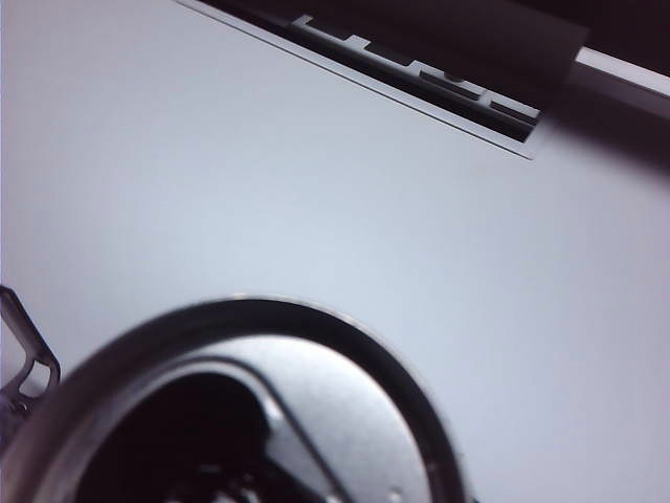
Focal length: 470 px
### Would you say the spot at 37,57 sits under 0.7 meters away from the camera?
yes

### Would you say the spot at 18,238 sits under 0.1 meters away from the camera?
no

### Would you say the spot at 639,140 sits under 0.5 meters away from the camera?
yes

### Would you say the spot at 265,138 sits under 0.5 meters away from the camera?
yes

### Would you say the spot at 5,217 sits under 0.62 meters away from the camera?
yes

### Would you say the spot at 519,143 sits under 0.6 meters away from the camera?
yes

